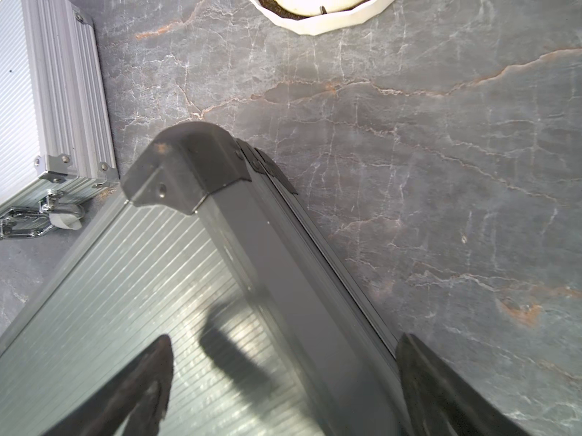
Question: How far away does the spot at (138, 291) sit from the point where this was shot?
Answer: 4.5in

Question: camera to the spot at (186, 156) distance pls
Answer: 4.1in

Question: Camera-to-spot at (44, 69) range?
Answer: 8.8in

